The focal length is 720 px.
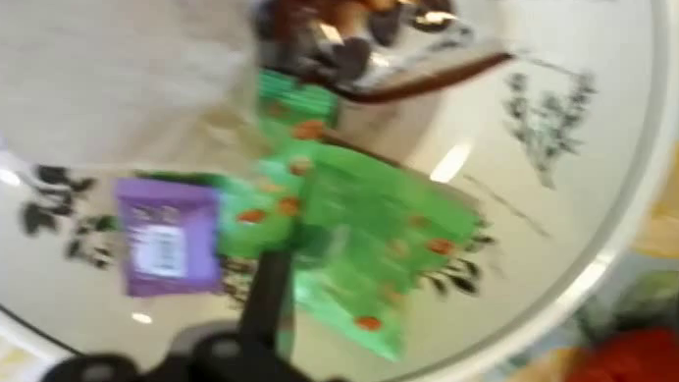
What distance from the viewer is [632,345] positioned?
1.385ft

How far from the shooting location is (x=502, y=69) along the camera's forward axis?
321mm

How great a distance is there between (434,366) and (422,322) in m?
0.023

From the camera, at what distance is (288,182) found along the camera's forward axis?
0.349 metres

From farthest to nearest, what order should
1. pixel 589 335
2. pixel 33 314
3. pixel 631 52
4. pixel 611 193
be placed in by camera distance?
pixel 589 335
pixel 33 314
pixel 611 193
pixel 631 52

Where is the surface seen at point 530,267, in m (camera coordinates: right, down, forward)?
(0.091, 0.037, 0.341)

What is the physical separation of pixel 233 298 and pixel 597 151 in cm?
19.7

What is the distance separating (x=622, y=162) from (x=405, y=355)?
5.75 inches

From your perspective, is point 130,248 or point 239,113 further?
point 130,248

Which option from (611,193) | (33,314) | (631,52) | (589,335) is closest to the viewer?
(631,52)

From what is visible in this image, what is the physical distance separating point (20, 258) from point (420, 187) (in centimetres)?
19.2

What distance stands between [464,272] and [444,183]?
0.152 ft

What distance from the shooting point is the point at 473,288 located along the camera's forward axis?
359mm

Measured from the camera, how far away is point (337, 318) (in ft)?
1.161

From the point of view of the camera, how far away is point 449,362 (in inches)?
14.13

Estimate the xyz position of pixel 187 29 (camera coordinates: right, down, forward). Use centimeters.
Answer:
(-5.9, -6.2, 28.0)

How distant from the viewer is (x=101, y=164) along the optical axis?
1.069ft

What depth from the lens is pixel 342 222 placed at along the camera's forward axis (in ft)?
1.160

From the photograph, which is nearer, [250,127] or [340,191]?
[250,127]

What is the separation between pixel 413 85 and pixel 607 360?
0.226 m

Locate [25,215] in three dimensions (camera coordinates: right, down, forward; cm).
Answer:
(-14.7, 1.2, 34.2)

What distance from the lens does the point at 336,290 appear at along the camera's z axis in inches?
13.70
